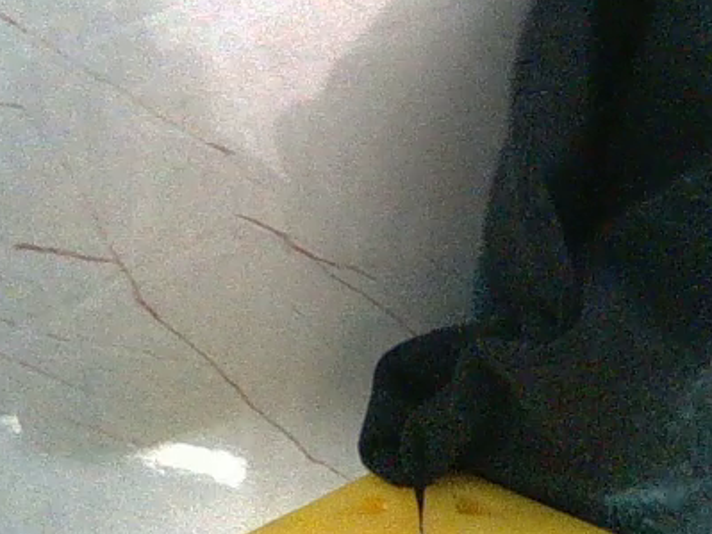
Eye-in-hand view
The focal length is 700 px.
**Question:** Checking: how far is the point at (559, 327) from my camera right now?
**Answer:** ~0.091 m

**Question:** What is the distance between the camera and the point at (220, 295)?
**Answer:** ~0.089 m

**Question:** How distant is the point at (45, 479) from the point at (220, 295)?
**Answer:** ~0.031 m

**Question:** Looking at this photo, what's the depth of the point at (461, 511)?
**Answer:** ~0.077 m

